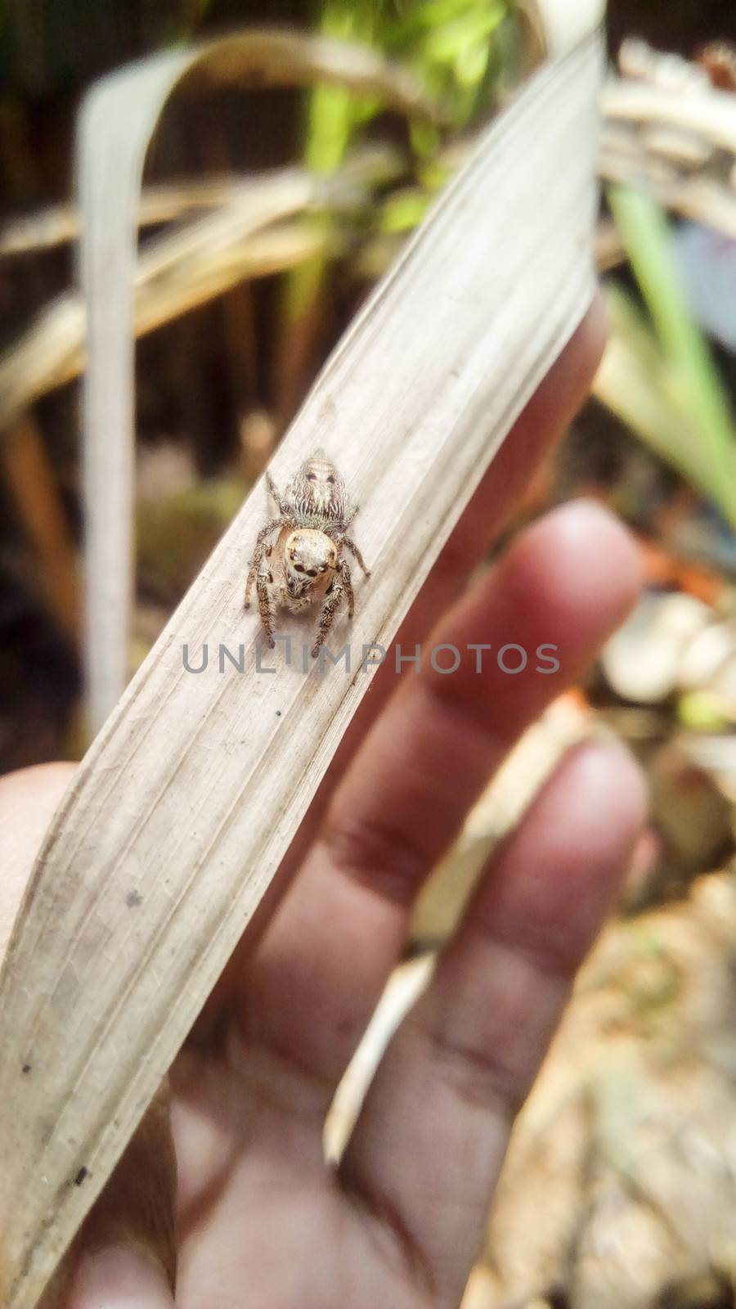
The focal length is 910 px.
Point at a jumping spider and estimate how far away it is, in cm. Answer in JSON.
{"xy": [305, 549], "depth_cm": 9.6}
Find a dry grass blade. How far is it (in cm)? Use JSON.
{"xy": [114, 281], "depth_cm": 10.1}
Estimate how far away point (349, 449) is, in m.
0.087
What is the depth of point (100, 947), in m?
0.073
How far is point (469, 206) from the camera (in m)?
0.092
